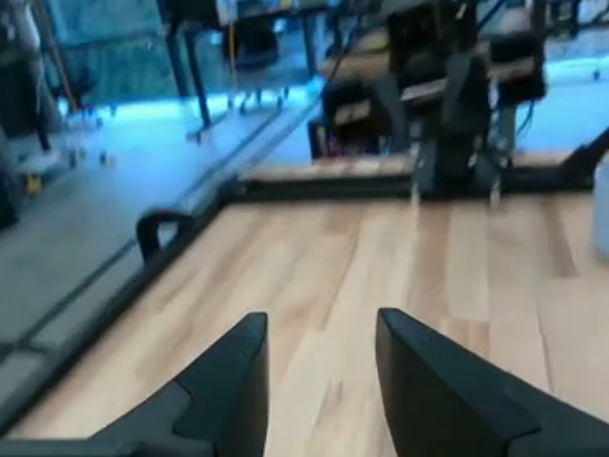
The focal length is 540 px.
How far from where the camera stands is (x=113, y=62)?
15.946 ft

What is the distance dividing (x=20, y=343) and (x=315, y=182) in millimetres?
1728

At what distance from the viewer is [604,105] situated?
340.1 centimetres

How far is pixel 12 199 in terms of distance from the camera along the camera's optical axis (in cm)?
323.2

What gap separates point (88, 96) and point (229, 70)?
138.9cm

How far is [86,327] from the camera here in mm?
580

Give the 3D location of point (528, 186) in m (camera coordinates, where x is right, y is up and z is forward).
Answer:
(0.311, 0.059, 0.769)

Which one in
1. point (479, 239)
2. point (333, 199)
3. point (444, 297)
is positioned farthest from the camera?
point (333, 199)

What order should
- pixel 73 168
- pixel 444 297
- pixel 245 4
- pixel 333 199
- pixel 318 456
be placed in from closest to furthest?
pixel 318 456 → pixel 444 297 → pixel 333 199 → pixel 245 4 → pixel 73 168

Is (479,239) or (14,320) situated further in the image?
(14,320)

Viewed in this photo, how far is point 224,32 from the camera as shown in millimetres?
3695

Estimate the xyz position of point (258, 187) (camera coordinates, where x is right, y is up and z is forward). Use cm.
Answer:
(-7.9, 6.9, 91.2)

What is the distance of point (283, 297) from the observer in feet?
2.015

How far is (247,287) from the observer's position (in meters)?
0.644

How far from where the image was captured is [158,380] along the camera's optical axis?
20.02 inches

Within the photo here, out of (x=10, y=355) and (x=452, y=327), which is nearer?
(x=452, y=327)

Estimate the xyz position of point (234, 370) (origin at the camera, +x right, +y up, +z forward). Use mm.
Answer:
(-10, -20, 76)

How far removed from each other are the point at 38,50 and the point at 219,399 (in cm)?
433.6

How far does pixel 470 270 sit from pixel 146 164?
3719 millimetres

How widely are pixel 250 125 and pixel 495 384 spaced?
461.5 centimetres

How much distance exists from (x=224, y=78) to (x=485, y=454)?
5.017 meters

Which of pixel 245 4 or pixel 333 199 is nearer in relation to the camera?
pixel 333 199

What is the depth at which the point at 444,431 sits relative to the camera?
74mm
